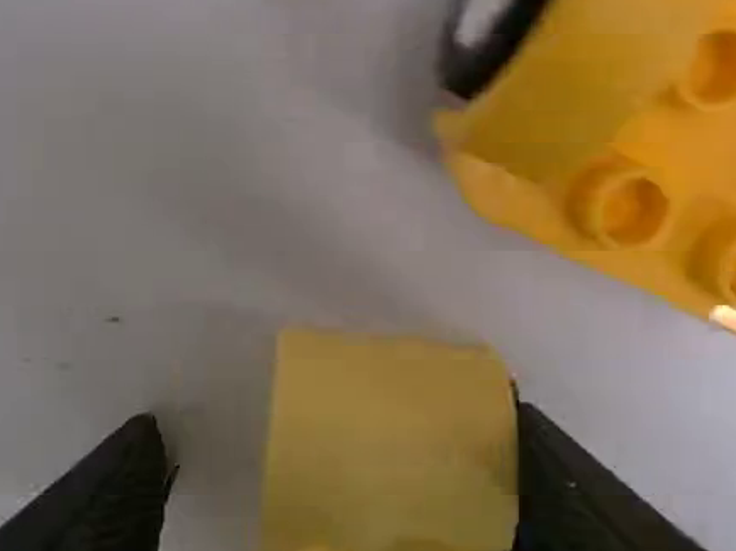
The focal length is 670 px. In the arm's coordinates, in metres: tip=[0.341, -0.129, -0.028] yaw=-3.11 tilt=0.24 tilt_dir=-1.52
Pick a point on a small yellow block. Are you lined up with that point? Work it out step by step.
Small yellow block: at (387, 453)
Where the gripper would land: (333, 443)
Error right in the picture ~ 0.006 m
Error up in the picture ~ 0.008 m
Picture right, in the arm's axes = (cos(yaw), sin(yaw)) = (cos(-3.11), sin(-3.11)) = (-1.000, -0.032)
Picture up, in the arm's axes = (-sin(yaw), cos(yaw)) = (0.032, -1.000)
Move = error right * picture right + error up * picture up = 0.006 * (-1.000, -0.032) + 0.008 * (0.032, -1.000) = (-0.006, -0.008) m
New position = tip + move = (0.341, -0.129) + (-0.006, -0.008) = (0.335, -0.137) m
Length of the move = sqrt((-0.006)**2 + (-0.008)**2) = 0.010 m
Lined up (within 0.02 m)? 0.010 < 0.02, so yes
